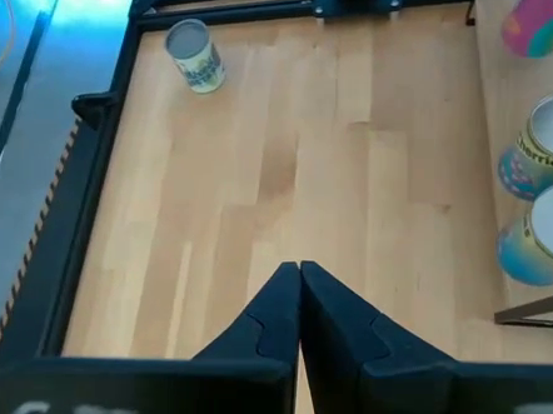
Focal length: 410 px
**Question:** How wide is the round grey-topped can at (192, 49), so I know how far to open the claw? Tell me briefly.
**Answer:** The width across the round grey-topped can at (192, 49) works out to 5.7 cm.

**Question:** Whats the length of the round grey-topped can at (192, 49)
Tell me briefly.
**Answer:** The length of the round grey-topped can at (192, 49) is about 10.2 cm.

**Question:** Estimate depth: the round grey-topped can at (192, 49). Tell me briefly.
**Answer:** The round grey-topped can at (192, 49) sits 55.0 cm from the camera.

